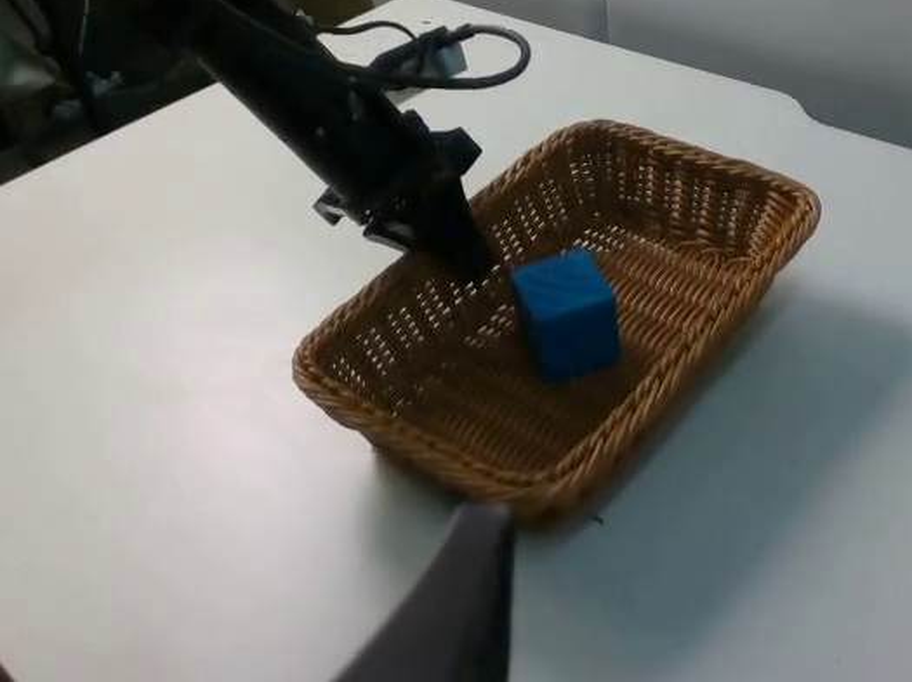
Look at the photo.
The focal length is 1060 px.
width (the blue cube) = 2 in
